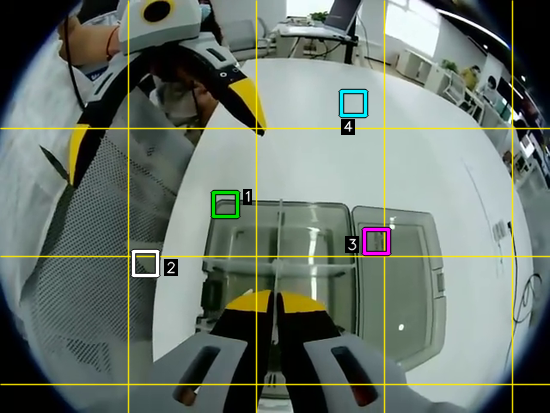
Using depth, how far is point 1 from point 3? 14.3 centimetres
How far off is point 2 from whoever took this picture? 17.5 centimetres
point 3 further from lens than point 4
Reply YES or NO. NO
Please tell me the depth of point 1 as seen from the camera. 15.3 centimetres
